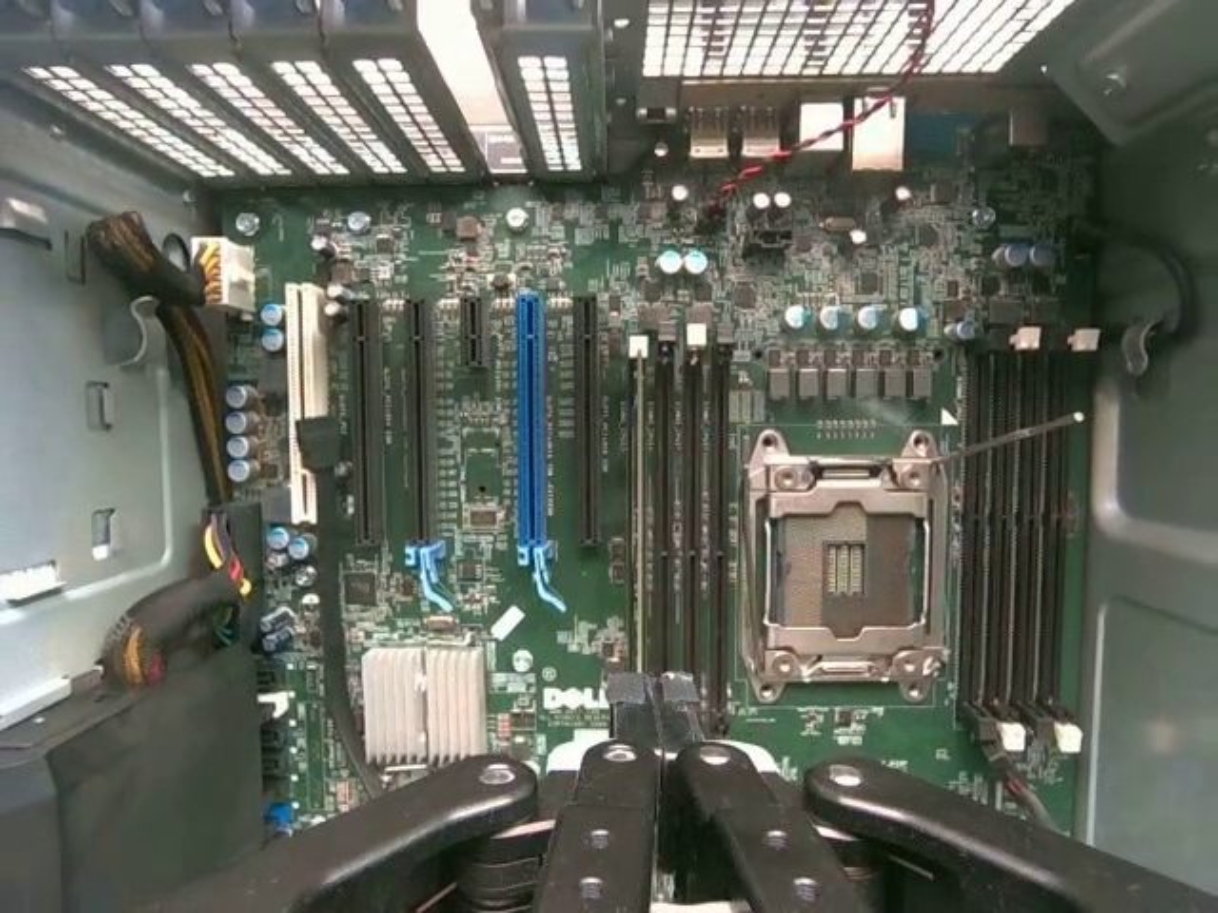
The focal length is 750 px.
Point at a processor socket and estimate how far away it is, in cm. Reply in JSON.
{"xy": [844, 531], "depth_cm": 28.0}
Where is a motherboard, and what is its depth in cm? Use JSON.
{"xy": [653, 413], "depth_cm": 27.9}
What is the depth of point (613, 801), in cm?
9.3
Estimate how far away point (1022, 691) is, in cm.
28.2
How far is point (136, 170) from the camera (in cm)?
24.1
